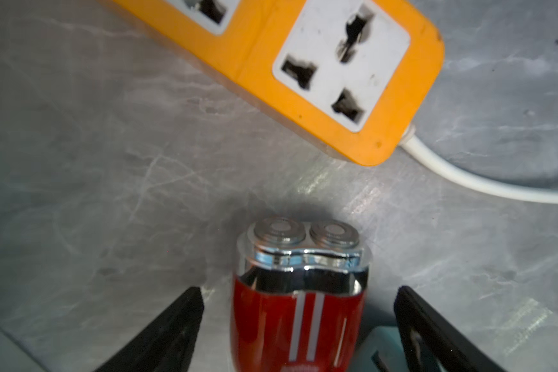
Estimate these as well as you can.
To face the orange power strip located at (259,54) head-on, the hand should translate 1.2 cm left and 8.9 cm up.
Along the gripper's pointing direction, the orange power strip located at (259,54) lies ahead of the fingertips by 1.0 cm.
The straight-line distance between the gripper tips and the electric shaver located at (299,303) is 1.9 cm.
